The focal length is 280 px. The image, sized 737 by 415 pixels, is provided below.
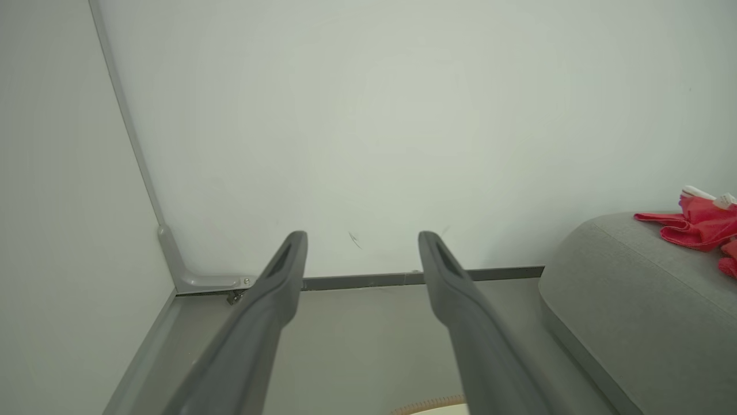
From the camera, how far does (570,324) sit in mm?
637

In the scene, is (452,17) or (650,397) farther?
(452,17)

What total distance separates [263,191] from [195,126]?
0.214 metres

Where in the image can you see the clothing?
[693,225]

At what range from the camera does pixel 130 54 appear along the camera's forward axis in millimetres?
572

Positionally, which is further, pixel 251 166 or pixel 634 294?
pixel 251 166

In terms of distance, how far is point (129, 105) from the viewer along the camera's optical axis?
616 millimetres

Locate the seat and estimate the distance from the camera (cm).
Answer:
(633, 289), 49.8 cm

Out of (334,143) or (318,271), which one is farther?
(318,271)

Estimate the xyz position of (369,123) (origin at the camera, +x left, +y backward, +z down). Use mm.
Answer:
(0, -678, -240)

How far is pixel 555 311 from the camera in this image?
68.6 cm

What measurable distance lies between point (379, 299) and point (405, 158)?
435 millimetres

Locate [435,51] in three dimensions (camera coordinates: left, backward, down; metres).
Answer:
(-0.145, -0.615, -0.382)

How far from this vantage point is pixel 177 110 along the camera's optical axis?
2.068 ft

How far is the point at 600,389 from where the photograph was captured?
2.016ft

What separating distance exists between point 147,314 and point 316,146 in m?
0.573

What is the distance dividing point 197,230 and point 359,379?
58.1cm

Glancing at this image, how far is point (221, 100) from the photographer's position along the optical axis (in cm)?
63.1

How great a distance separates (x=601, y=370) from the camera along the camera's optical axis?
0.562m
